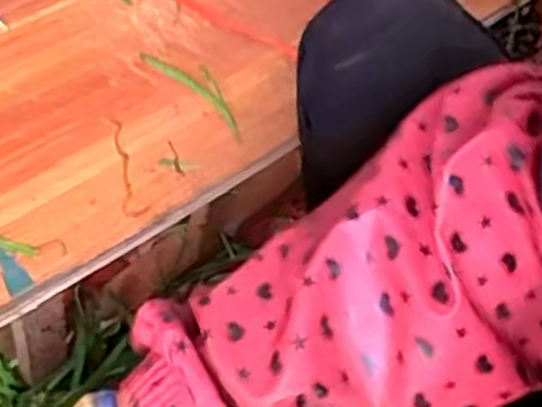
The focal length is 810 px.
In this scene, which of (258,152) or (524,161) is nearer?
(524,161)

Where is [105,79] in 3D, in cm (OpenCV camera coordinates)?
(-12.6, -9.4, 59.8)

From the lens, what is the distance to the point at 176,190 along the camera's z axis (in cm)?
55.3

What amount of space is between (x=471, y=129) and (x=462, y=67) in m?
0.176

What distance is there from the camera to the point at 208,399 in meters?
0.328

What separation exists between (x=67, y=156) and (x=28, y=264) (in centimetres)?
8.6

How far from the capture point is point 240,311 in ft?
1.145

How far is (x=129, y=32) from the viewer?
0.623 m

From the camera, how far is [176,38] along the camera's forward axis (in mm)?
628

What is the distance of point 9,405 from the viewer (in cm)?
72.3

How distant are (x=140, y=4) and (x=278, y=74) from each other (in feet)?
0.418

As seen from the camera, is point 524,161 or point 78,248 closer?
point 524,161

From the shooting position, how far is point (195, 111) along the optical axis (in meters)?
0.590

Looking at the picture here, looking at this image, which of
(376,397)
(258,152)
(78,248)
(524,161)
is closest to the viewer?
(524,161)

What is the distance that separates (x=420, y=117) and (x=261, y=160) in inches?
8.90

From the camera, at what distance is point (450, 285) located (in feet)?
1.049

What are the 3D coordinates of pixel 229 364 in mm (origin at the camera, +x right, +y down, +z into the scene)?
(-18, 64, 332)

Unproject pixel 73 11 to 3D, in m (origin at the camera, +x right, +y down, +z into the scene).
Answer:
(-0.159, -0.154, 0.623)

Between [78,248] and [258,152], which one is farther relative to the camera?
[258,152]

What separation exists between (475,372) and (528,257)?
4.8cm

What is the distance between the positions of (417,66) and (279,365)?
237 millimetres

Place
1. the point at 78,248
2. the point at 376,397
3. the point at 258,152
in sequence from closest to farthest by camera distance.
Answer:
the point at 376,397 < the point at 78,248 < the point at 258,152

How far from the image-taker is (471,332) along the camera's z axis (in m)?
0.321
